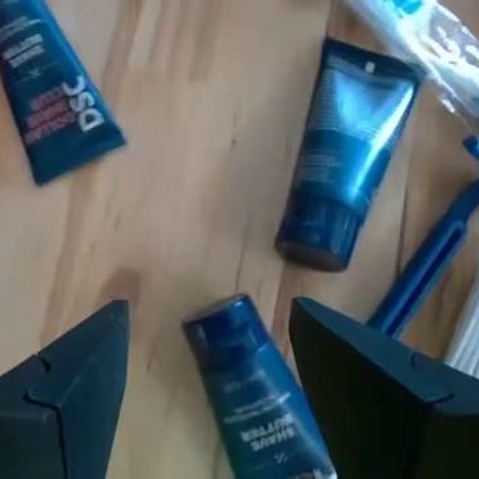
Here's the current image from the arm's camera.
If the wrist camera were aimed at the dark navy tube seen at (x=367, y=81), which way should it pan to aim at the dark blue tube seen at (x=261, y=407), right or left? Left
If a robot misplaced the dark navy tube seen at (x=367, y=81) onto the dark blue tube seen at (x=261, y=407)'s location, which direction in the image fixes it, right or left? Right
If this photo were flipped upside down, would the dark blue tube seen at (x=261, y=407) appear below the dark navy tube seen at (x=367, y=81)? No
